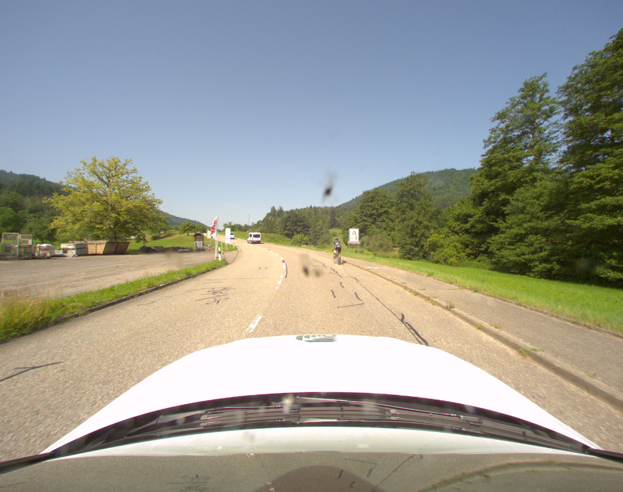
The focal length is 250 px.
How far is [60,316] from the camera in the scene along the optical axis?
5.29 meters

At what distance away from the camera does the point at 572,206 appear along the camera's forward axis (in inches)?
850

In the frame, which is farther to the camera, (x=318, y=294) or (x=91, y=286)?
(x=91, y=286)

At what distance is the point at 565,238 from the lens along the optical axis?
23.2 m

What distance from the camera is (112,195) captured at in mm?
25524

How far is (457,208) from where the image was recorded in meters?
38.5

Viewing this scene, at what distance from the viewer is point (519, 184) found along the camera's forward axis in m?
28.0

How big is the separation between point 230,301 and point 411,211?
1913 inches

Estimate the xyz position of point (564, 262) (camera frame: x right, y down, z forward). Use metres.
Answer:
(25.41, 1.60, 24.91)

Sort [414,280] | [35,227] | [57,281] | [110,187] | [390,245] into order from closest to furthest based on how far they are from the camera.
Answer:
[414,280]
[57,281]
[110,187]
[390,245]
[35,227]

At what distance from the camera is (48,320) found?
4.98m

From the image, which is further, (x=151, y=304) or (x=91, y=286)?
(x=91, y=286)

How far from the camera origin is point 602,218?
16063mm

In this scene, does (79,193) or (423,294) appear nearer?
(423,294)

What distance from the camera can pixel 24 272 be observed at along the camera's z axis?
1231cm

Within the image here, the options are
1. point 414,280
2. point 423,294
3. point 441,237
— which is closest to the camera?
point 423,294

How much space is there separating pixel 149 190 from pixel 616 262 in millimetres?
41652

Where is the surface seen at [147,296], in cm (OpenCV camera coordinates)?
(-494, 149, 762)

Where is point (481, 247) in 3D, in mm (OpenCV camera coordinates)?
(25639, 194, 37361)

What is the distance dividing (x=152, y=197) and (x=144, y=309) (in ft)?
93.6

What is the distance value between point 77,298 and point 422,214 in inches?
1896

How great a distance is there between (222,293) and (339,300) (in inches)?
144

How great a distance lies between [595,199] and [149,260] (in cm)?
3417
